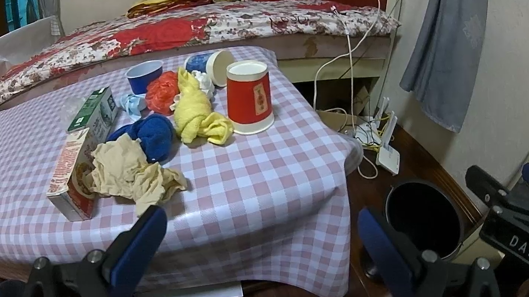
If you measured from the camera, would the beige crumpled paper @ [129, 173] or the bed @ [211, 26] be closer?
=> the beige crumpled paper
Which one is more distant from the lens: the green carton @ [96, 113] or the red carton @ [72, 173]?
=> the green carton
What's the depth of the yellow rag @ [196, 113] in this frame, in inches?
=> 10.8 in
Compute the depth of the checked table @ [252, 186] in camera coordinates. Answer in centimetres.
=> 23.5 cm
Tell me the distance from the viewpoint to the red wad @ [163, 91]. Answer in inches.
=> 13.4 in
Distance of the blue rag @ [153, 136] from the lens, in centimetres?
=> 24.9 cm
